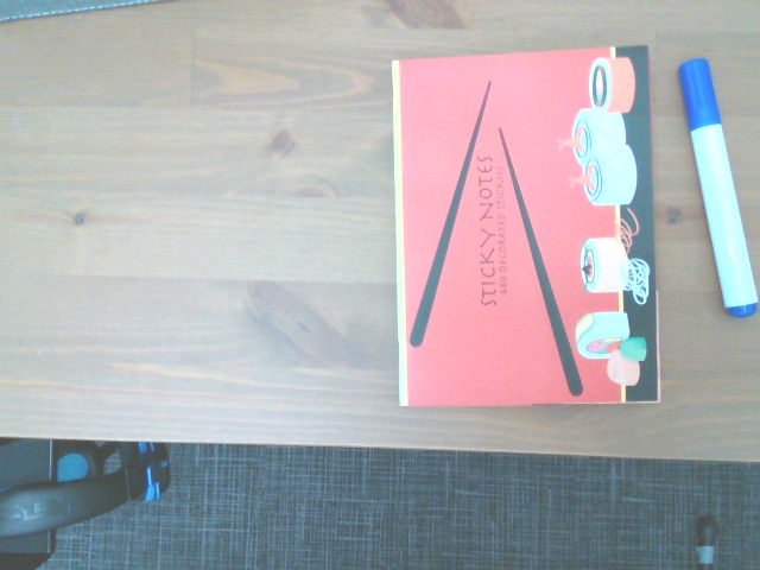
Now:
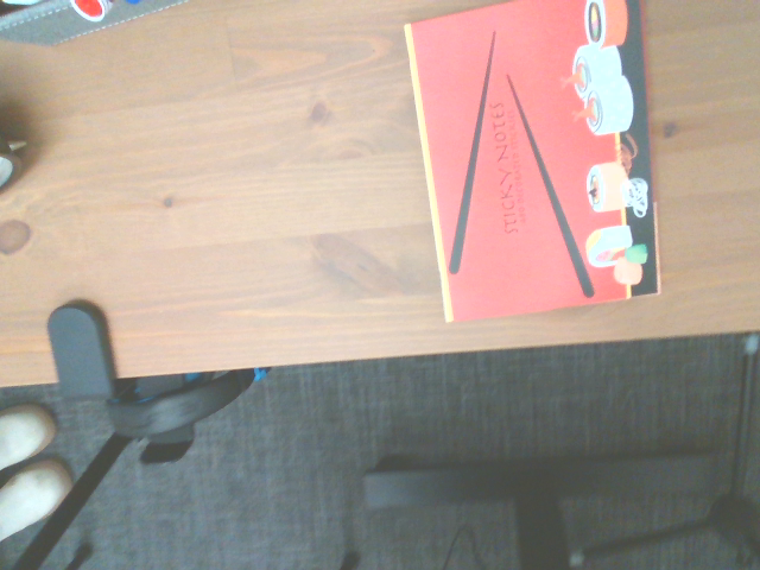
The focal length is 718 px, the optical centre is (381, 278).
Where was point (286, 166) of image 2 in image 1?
[233, 196]
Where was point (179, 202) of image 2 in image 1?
[94, 220]
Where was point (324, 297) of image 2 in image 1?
[251, 360]
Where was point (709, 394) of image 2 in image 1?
out of view
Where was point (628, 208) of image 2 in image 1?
[627, 292]
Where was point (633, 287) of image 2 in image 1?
[629, 390]
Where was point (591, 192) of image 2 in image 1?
[585, 269]
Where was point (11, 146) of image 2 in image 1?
out of view
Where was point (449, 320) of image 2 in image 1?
[403, 404]
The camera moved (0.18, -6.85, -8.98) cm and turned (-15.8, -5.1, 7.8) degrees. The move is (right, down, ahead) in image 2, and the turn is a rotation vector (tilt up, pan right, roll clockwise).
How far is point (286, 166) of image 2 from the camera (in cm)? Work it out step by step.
Match in image 1: (233, 196)
Lens distortion: small
Corrected for the turn = (233, 196) rotated by (15.8, 5.1, -7.8) degrees = (267, 5)
Shift in y = 5 - 166 = -161 px
Pixels from centre = 5 - 278 = -273 px
Depth = (focal length * move down - pixels from centre * move ahead) / shift = (718 * (-6.85) - (-273) * (-8.98)) / (-161) = (-4918.3 - 2451.54) / (-161) = -7369.84 / (-161) = 45.8 cm
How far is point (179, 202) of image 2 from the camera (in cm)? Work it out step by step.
Match in image 1: (94, 220)
Lens distortion: small
Corrected for the turn = (94, 220) rotated by (15.8, 5.1, -7.8) degrees = (134, 54)
Shift in y = 54 - 202 = -148 px
Pixels from centre = 54 - 278 = -224 px
Depth = (focal length * move down - pixels from centre * move ahead) / shift = (718 * (-6.85) - (-224) * (-8.98)) / (-148) = (-4918.3 - 2011.52) / (-148) = -6929.82 / (-148) = 46.8 cm
